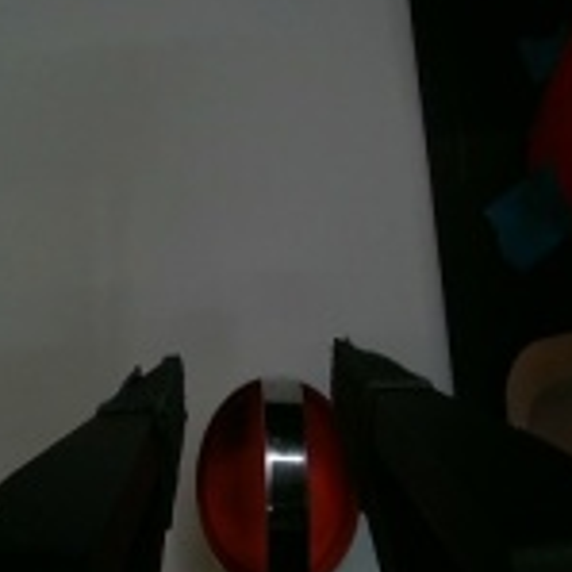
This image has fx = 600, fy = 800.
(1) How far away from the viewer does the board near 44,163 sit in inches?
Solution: 9.0
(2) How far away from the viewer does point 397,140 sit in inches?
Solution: 9.3
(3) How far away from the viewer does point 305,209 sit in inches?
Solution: 9.1
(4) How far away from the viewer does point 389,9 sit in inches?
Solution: 9.7
